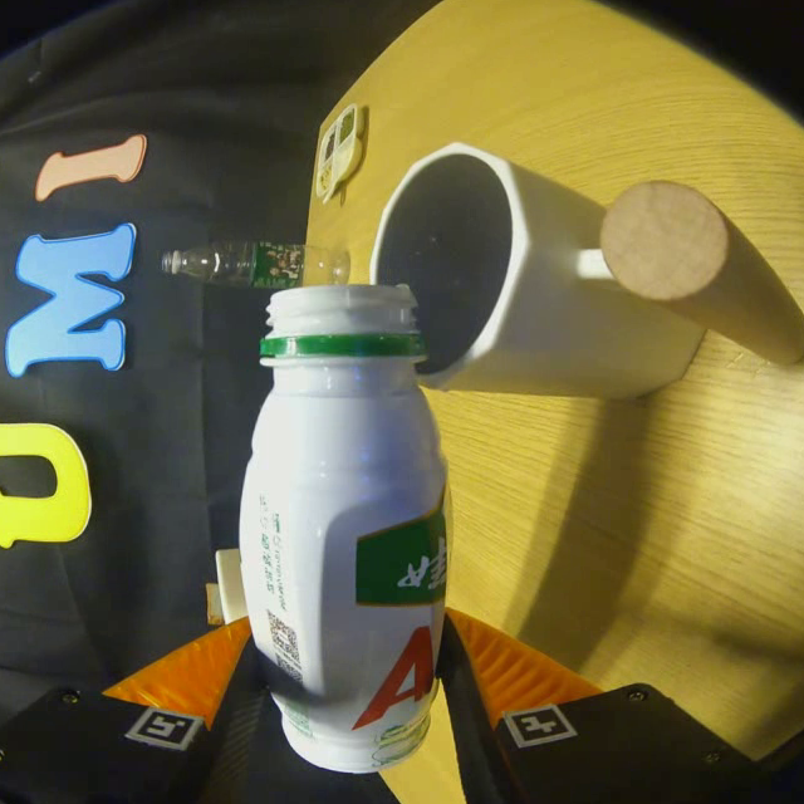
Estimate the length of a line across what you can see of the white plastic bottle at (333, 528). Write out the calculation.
Physical size ≈ 4.9 cm
Edge pixels: (239, 528), (444, 528)
Size in the image = 444 - 239 = 205 px
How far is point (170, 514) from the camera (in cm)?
75.1
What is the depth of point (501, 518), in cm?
21.3
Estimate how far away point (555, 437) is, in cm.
17.8
